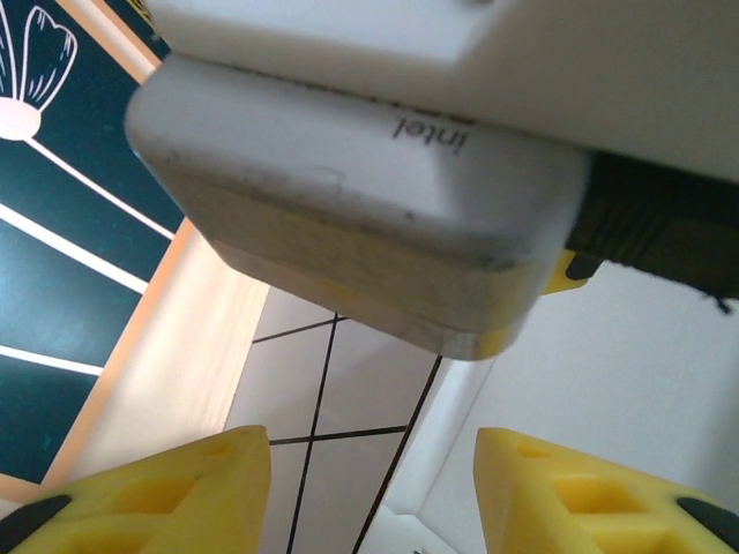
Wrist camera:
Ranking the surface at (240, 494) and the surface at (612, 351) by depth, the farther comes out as the surface at (612, 351).
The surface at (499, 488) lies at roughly 3.0 in from the camera.
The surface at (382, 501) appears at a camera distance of 10.3 in.
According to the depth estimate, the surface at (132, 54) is 15.7 in from the camera.
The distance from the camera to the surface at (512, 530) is 2.8 in.
